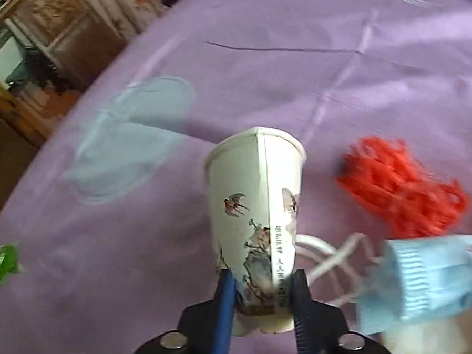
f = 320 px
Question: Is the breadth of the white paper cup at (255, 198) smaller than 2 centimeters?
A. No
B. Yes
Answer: A. No

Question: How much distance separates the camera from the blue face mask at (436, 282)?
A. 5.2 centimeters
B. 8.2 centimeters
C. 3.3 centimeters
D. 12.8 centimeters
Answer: D. 12.8 centimeters

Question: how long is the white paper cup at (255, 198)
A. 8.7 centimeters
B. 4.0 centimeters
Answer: A. 8.7 centimeters

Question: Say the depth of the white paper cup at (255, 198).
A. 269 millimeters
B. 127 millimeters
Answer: B. 127 millimeters

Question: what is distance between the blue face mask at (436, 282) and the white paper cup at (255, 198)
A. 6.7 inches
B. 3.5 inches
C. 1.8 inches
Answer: B. 3.5 inches

